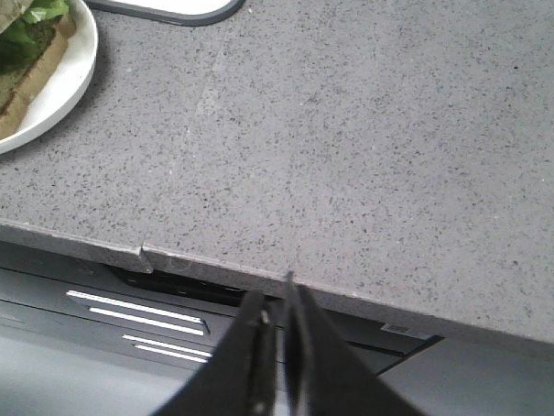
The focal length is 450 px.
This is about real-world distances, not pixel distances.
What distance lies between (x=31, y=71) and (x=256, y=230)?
0.197 meters

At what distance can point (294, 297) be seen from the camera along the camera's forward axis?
4.18 inches

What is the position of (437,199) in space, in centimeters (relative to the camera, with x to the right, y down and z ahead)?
(10.7, -0.6, 30.5)

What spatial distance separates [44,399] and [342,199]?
109.9 cm

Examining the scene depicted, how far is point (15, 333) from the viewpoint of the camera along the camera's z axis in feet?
3.796

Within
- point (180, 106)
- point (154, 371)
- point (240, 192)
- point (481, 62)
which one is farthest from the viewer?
point (154, 371)

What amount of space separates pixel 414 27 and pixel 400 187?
0.521 feet

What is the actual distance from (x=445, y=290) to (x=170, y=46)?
27.3 cm

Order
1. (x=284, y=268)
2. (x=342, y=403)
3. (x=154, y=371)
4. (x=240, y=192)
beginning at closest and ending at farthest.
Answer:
(x=342, y=403) < (x=284, y=268) < (x=240, y=192) < (x=154, y=371)

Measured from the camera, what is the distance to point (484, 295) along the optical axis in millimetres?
275

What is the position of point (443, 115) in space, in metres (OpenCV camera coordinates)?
(0.124, -0.069, 0.339)

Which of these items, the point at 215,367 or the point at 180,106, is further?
the point at 180,106

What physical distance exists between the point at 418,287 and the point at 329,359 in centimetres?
21.2

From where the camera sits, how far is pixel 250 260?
28.0 cm

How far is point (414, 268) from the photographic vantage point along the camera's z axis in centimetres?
28.1

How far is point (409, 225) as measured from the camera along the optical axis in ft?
0.968

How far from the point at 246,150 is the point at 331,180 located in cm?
6.3

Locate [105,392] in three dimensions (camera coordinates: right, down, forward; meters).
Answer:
(-0.416, 0.447, 1.106)

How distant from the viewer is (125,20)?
374 millimetres

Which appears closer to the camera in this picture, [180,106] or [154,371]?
[180,106]

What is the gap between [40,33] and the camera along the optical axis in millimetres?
321

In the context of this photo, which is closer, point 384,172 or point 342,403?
point 342,403

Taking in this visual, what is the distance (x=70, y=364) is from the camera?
3.721 ft
